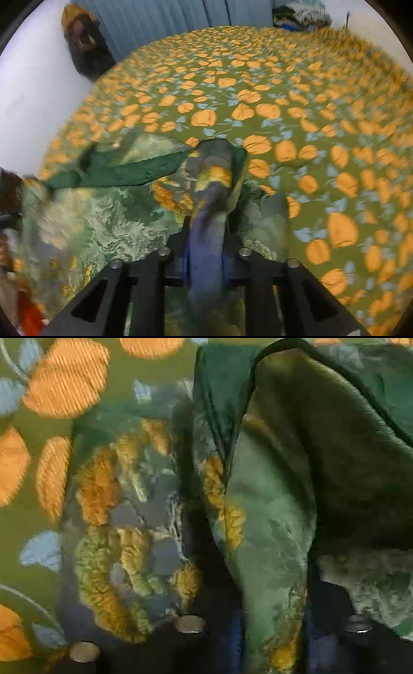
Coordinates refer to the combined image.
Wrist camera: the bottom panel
### Say which is more distant from the camera: the spot at pixel 180,637 or the spot at pixel 117,573.
the spot at pixel 117,573

### Is the spot at pixel 35,375 nearer the camera than the spot at pixel 335,605, or is it the reverse?
the spot at pixel 335,605

### What distance is there between the spot at pixel 117,573 and the spot at pixel 155,473? Roughly is fine. Spell it out.
five centimetres

### How far away from the viewer does the spot at pixel 92,466 sit? Roughly is fine. Spell it out.
sixteen centimetres

### So how far away from us is the spot at pixel 155,473 in this picture? Roughly is fine. Spell it out.
sixteen centimetres

### Range to the spot at pixel 135,584? Roughly is fine. Spell it out.
fifteen centimetres

### Could you tell me how far apart the spot at pixel 92,466 and the spot at pixel 35,375 really are? Roughly is fine. Spell it out.
six centimetres

